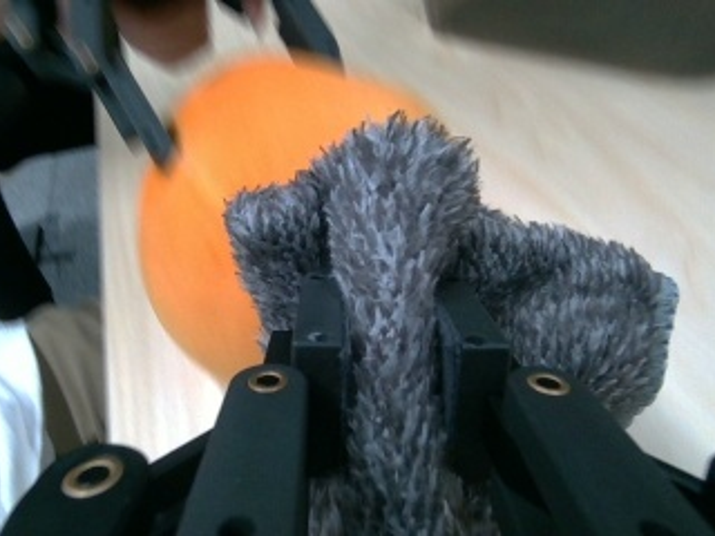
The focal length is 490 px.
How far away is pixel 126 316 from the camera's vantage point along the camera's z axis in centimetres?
23.1

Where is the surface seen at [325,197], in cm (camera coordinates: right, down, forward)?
(-0.6, -1.3, 8.8)

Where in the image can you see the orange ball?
[226,190]

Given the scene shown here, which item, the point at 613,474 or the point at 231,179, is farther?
the point at 231,179

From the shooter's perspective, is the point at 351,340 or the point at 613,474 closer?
the point at 613,474

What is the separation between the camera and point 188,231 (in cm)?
13.6

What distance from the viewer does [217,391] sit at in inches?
7.79

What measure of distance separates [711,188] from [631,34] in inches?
4.27

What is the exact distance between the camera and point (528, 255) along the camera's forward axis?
0.300ft

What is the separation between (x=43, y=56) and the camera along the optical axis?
6.29 inches

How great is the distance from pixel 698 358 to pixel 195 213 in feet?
0.588

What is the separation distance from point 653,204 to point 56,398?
0.358m

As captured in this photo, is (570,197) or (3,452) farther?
(3,452)

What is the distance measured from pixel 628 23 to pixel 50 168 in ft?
5.941

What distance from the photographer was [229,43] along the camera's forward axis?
1.341 feet

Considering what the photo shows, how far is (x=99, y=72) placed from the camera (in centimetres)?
16.0

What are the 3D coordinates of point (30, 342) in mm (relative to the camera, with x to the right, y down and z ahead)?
(-230, 53, 327)

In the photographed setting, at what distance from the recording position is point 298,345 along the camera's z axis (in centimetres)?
7.0
